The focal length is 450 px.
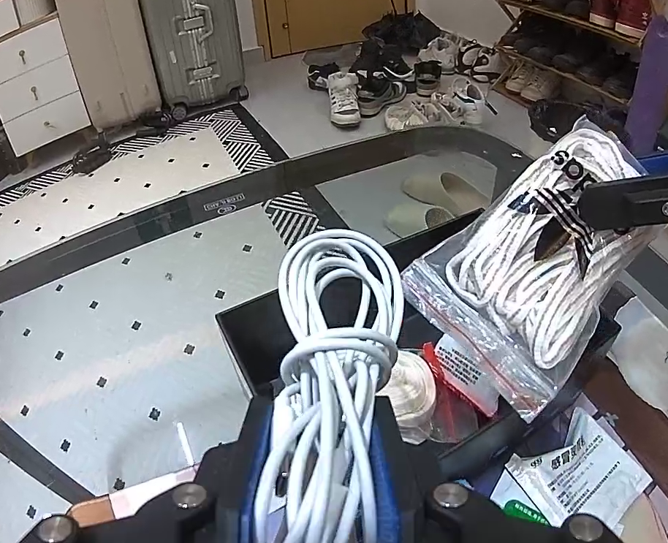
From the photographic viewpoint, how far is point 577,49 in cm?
129.5

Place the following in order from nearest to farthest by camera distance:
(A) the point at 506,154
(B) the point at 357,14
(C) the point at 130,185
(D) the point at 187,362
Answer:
(A) the point at 506,154, (D) the point at 187,362, (C) the point at 130,185, (B) the point at 357,14

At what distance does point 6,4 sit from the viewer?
1.021 meters

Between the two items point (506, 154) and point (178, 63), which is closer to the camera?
point (506, 154)

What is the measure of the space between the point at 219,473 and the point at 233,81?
1776mm

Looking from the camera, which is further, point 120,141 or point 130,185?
point 120,141

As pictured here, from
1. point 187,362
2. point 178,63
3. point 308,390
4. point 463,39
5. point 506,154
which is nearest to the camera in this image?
point 308,390

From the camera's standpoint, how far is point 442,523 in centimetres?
7.1

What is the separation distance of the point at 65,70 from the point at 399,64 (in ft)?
4.230

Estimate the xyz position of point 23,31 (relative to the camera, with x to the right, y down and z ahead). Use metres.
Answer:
(-1.076, -0.861, 1.125)

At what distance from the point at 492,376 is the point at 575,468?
0.362 ft

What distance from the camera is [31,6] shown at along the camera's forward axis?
43.33 inches

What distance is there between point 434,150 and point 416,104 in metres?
0.870

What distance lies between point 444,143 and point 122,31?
4.541ft

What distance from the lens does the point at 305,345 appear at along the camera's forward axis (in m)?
0.115

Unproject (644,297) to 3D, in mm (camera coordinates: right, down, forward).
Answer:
(266, 18, 316)

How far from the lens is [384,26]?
6.573 ft

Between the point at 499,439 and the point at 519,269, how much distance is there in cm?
8.0

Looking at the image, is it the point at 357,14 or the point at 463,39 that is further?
the point at 357,14

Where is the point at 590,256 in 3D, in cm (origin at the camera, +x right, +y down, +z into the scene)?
(10.2, -0.7, 15.8)

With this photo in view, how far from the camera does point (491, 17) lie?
1776 millimetres

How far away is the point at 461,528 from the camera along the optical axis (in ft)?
0.220

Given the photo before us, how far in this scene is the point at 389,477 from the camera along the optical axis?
8.3cm
